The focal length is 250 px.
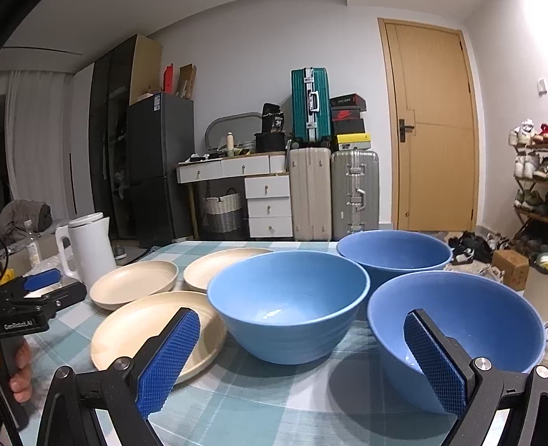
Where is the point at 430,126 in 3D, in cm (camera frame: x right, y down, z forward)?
(160.8, -106.1, 208.3)

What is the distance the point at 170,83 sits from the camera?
2.371 meters

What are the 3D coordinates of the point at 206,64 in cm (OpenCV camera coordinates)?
(-84.9, -188.0, 241.8)

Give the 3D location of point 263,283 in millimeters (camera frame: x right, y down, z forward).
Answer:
(-16, 88, 357)

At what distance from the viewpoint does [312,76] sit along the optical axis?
1801 millimetres

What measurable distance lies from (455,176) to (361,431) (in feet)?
9.234

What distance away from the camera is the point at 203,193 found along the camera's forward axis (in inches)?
97.08

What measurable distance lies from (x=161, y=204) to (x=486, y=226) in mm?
3421

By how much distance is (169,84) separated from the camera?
2.372 metres

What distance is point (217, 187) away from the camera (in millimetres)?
2403

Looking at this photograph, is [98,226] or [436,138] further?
[436,138]

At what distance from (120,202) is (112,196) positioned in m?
0.165

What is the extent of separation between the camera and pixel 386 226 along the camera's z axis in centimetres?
245.4

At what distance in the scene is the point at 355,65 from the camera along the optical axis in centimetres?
209.0

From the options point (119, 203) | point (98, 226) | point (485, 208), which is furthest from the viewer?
point (119, 203)

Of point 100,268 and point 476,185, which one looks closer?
point 100,268

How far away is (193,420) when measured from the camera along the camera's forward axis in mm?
188

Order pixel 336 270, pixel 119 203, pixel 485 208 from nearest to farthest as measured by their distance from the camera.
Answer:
1. pixel 336 270
2. pixel 485 208
3. pixel 119 203

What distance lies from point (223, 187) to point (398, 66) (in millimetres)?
2262

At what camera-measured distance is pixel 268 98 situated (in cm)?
235.6

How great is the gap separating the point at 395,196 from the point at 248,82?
6.521 ft

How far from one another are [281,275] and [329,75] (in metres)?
2.475

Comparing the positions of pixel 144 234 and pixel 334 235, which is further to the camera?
pixel 144 234
